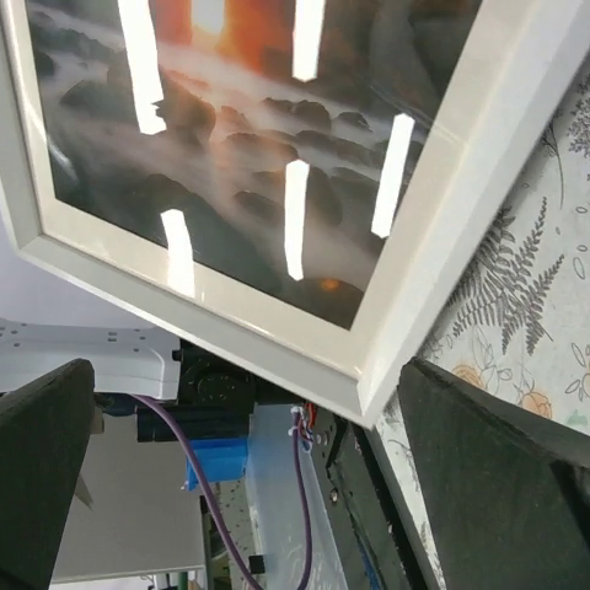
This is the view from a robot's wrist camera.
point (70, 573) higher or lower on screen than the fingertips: lower
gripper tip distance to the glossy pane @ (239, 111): 8 inches
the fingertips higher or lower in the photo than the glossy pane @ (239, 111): lower
